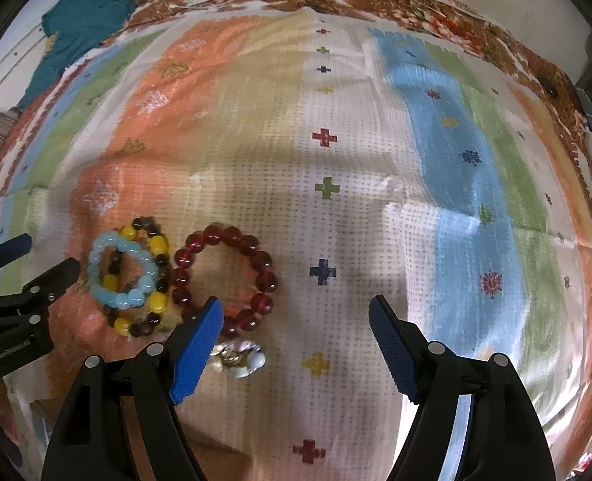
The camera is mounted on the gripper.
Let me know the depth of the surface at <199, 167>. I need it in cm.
Its depth is about 16cm.
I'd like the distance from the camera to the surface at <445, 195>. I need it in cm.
Approximately 16cm.
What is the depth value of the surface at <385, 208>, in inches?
About 6in.
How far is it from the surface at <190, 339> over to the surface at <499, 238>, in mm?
~233mm
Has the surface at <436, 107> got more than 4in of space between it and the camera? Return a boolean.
true
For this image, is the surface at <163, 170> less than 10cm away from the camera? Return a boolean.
false
